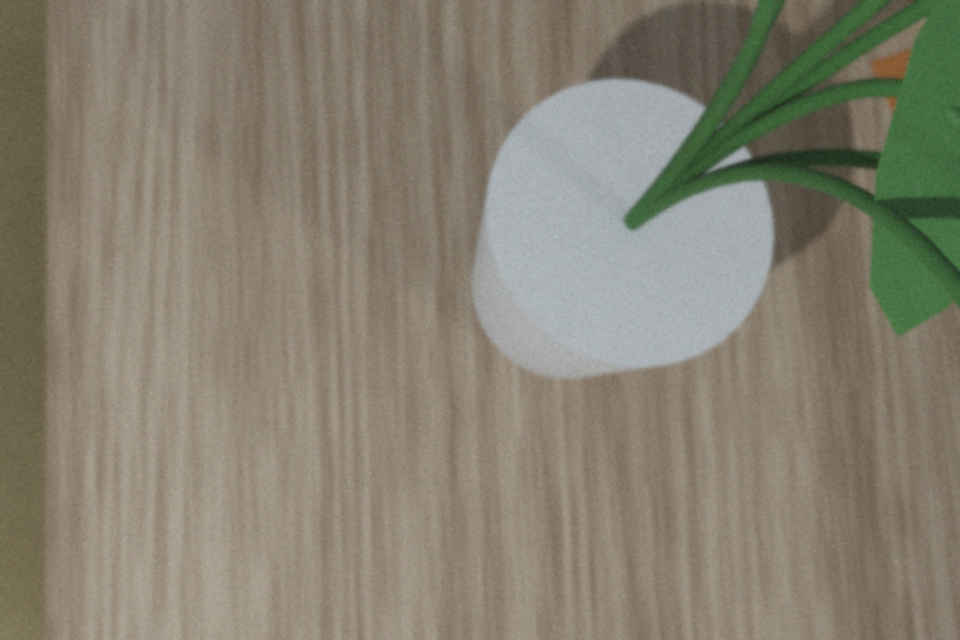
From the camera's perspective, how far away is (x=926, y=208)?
37.5cm

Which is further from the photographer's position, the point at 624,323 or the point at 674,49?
the point at 674,49

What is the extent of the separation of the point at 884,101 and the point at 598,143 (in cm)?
14.7

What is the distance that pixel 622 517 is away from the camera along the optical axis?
58.0cm

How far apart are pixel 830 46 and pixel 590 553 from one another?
218mm

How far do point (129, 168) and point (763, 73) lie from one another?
0.20 meters

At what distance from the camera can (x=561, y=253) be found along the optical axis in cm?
51.7

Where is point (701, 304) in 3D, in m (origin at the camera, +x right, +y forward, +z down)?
(0.060, 0.523, -0.004)

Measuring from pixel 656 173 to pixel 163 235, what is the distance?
0.15 metres

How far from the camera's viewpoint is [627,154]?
1.733 feet

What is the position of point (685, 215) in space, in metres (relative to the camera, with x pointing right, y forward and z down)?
(0.056, 0.528, -0.028)

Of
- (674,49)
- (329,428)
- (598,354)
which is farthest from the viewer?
(674,49)

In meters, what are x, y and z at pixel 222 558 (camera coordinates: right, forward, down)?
(-0.073, 0.551, 0.068)

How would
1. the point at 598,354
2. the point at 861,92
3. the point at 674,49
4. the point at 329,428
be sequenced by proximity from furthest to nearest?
the point at 674,49
the point at 329,428
the point at 598,354
the point at 861,92

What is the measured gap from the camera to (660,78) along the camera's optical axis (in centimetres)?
61.7

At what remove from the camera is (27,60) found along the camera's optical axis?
1467 millimetres

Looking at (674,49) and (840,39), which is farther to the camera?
(674,49)

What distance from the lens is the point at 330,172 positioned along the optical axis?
585mm

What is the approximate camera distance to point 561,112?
1.729 feet

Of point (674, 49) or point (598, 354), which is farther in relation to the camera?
point (674, 49)

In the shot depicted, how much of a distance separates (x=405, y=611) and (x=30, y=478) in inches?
35.00

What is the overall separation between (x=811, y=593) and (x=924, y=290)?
0.748ft

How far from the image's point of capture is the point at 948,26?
0.37 meters
